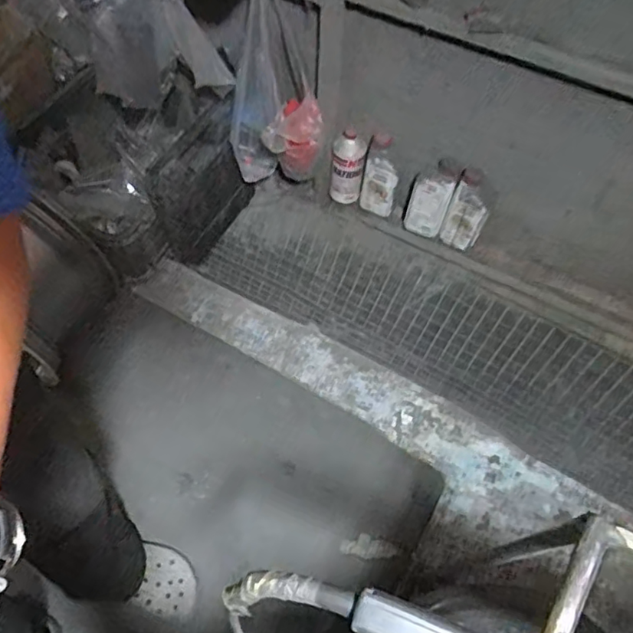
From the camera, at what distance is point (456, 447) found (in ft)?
3.931

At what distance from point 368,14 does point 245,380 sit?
79.5 centimetres

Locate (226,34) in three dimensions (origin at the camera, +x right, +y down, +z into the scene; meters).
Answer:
(-0.183, -0.573, 1.125)

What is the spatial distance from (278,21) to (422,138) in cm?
46.4

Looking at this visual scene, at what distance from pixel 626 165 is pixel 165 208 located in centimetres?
96.4

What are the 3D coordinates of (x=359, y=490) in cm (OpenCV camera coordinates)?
(8.8, 36.0, 114.3)

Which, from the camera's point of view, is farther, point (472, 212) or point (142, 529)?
point (472, 212)

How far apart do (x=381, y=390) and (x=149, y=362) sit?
20.33 inches

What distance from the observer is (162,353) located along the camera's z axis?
122.7 cm

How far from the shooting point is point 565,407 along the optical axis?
48.54 inches

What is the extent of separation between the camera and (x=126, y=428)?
1150mm

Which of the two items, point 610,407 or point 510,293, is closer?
point 610,407

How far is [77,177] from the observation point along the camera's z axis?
1296 millimetres

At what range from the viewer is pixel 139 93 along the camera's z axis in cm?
122.9

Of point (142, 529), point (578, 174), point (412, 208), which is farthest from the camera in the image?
point (412, 208)

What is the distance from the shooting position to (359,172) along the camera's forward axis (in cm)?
134.2

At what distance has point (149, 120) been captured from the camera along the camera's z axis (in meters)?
1.465

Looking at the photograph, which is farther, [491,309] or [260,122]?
[491,309]

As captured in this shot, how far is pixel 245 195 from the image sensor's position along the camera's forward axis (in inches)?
54.57

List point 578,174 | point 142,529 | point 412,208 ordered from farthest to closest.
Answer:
point 412,208 → point 578,174 → point 142,529

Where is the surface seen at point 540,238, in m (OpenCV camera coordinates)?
(0.552, -0.192, 1.362)

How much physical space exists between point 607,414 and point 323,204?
2.837ft

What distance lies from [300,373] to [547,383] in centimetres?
56.6
